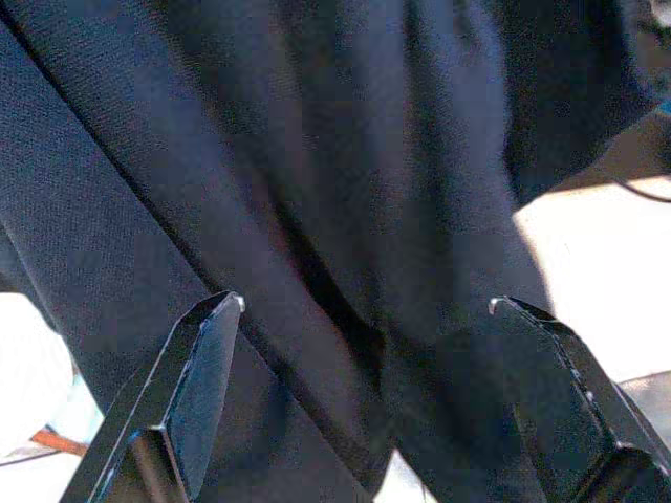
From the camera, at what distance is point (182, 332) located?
0.257 feet

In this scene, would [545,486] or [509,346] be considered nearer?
[545,486]

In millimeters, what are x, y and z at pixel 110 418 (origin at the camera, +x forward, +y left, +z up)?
(64, 35, -27)

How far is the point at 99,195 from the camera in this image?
92 millimetres

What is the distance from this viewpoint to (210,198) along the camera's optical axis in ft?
0.362

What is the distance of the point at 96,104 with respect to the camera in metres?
0.089

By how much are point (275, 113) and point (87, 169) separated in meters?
0.046

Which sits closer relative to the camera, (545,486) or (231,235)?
(545,486)

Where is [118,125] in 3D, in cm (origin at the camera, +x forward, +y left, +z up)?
(9.1, 4.7, 2.7)

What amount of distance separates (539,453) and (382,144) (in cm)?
7.8

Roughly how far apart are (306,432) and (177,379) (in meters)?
0.080

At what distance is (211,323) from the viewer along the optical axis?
82mm

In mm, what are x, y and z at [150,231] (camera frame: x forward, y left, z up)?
(100, 44, 4)

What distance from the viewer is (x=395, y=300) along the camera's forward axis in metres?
0.140

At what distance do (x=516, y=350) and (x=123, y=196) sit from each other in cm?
9.5

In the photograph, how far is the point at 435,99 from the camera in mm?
100

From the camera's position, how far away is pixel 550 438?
0.075 meters

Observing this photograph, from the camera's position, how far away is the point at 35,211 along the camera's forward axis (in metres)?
0.086

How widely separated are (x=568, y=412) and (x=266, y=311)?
0.084 m

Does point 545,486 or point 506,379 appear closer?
point 545,486

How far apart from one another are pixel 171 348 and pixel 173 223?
1.53 inches
